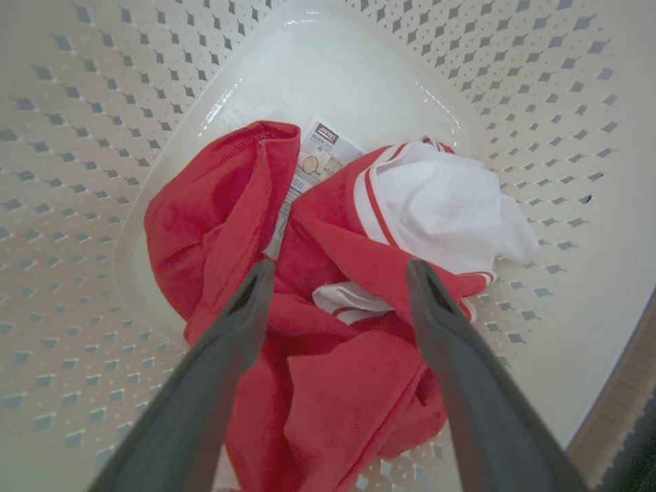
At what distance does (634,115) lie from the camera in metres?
0.125

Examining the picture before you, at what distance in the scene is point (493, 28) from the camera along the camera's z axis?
0.500 feet

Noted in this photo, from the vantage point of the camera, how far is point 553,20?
0.134 meters

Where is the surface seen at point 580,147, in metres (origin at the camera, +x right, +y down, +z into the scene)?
(0.112, -0.044, 0.145)

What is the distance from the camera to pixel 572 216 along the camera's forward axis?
0.142 m

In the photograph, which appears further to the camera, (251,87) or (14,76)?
(251,87)

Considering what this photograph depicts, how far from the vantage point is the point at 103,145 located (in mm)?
165

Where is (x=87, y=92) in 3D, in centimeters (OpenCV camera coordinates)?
(-10.1, -6.4, 14.1)

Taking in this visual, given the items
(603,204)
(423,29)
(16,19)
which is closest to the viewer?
(16,19)

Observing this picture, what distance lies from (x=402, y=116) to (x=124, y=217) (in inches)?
7.15

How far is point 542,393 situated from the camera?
0.395ft

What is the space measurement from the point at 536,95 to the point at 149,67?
18.8 cm

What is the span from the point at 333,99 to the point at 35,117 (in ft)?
0.509

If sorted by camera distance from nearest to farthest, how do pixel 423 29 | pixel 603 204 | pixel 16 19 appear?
pixel 16 19 < pixel 603 204 < pixel 423 29

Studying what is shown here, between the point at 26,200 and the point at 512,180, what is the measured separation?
227mm

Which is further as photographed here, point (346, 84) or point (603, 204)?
point (346, 84)

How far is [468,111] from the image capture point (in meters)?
0.195

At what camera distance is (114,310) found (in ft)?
0.643

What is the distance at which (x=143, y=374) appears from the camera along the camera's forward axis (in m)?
0.192

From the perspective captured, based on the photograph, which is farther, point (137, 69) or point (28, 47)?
point (137, 69)

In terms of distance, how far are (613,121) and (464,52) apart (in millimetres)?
78

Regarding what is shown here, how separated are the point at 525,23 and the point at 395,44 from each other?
0.225ft

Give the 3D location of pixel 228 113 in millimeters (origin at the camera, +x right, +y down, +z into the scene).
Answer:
(-63, -84, 218)
